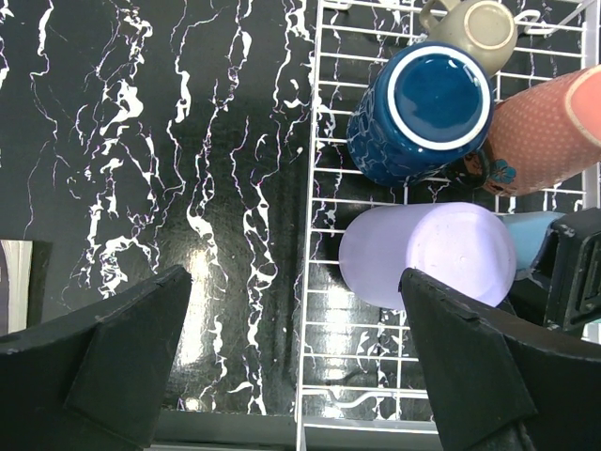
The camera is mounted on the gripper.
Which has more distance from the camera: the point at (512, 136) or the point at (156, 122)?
The point at (156, 122)
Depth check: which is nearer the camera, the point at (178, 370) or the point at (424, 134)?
The point at (424, 134)
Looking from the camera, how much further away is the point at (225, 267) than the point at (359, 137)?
~2.5 in
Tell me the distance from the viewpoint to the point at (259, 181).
~14.1 in
